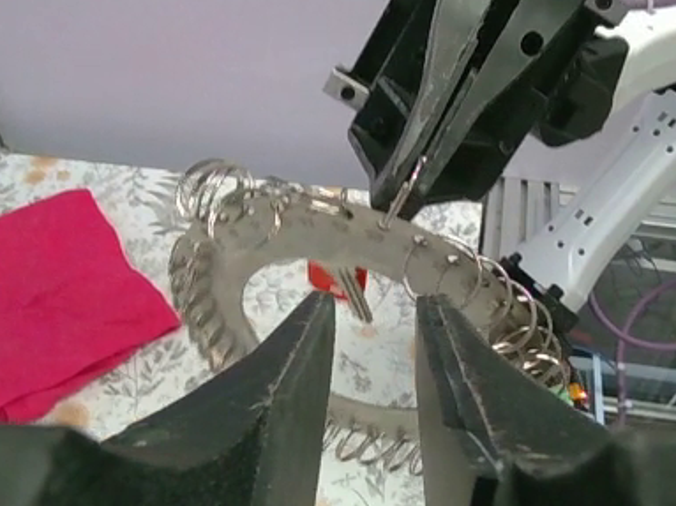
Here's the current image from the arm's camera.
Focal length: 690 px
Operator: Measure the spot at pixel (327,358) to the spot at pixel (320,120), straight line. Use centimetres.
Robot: approximately 78.4 cm
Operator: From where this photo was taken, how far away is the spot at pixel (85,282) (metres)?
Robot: approximately 0.776 m
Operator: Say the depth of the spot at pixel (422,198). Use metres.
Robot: approximately 0.196 m
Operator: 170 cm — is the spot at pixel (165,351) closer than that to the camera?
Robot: yes
